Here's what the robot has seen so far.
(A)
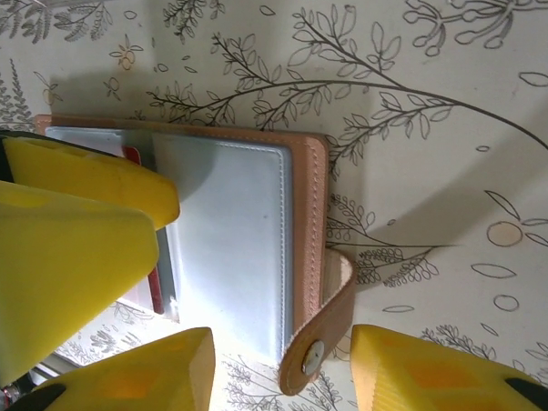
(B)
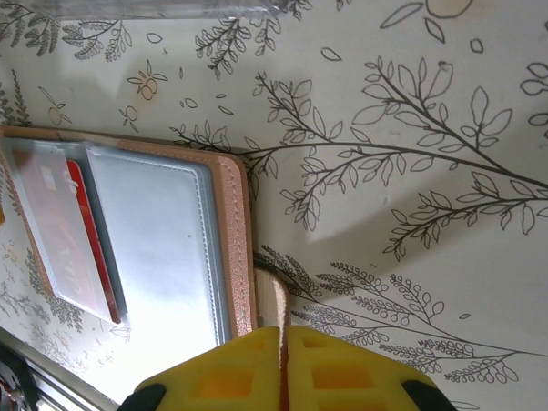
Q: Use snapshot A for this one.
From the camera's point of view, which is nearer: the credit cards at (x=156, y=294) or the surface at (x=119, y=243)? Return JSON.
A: {"estimate": "surface at (x=119, y=243)"}
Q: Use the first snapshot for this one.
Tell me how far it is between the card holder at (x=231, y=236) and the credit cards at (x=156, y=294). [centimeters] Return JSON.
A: {"estimate_cm": 6.4}
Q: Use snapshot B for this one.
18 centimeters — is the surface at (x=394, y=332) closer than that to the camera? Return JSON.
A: {"estimate": true}
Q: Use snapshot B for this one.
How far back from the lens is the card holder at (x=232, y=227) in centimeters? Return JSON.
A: {"estimate_cm": 11.5}
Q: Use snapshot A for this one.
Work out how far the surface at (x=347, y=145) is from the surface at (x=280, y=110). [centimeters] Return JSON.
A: {"estimate_cm": 2.6}
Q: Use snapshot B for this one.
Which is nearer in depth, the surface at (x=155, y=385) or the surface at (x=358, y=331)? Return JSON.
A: {"estimate": "surface at (x=155, y=385)"}
